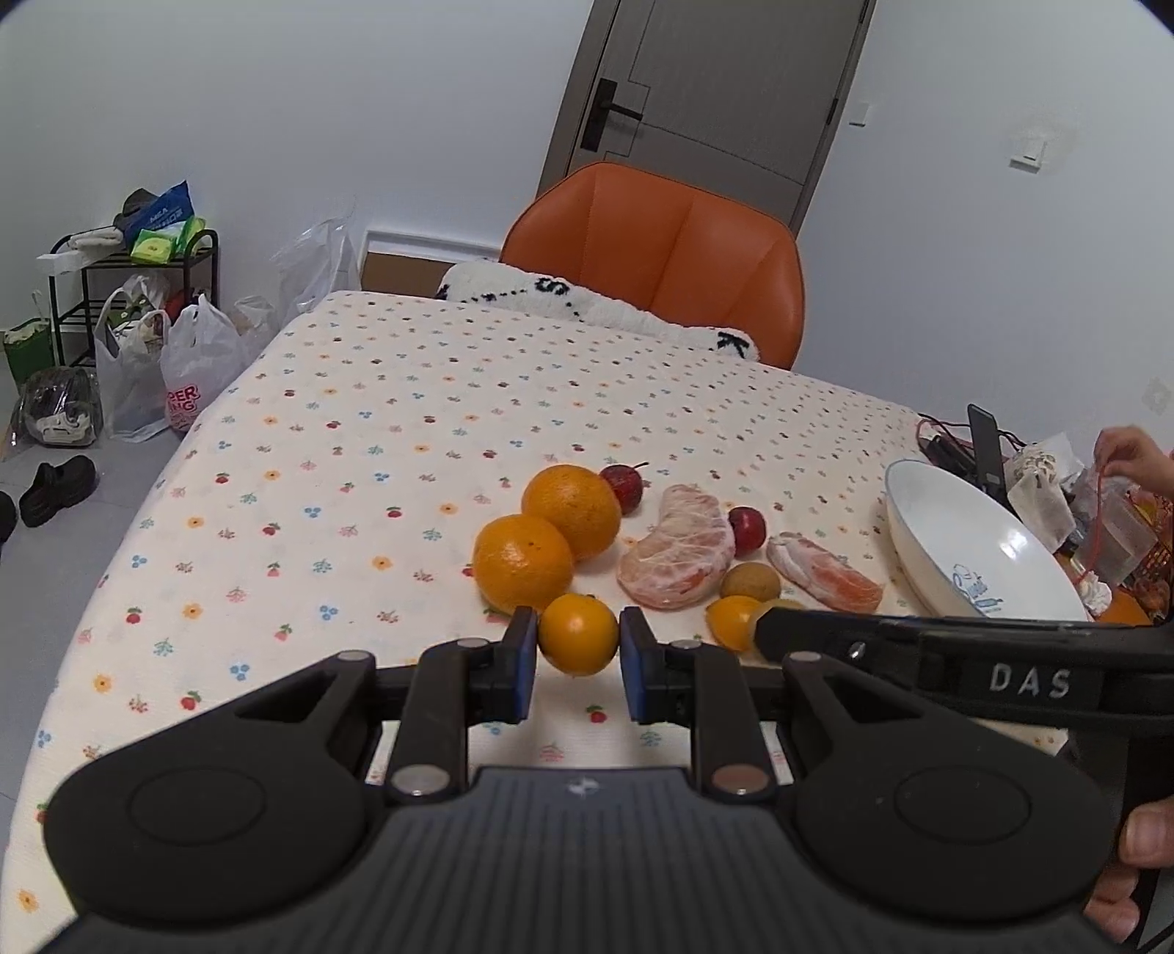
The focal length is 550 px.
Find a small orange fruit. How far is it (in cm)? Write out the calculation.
Position in the image: (523, 564)
Opposite edges: (472, 567), (572, 559)
Apparent size = √((572 - 472)² + (567 - 559)²) = 100 px
Actual size ≈ 3.8 cm
Distance = focal length · actual size / apparent size = 550 · 3.8 / 100 = 20.9 cm
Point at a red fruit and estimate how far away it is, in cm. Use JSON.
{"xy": [748, 525], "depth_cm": 27.2}
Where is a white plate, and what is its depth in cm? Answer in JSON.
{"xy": [968, 558], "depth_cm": 34.1}
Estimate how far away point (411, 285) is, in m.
1.51
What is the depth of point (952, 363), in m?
1.05
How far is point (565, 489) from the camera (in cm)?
22.5
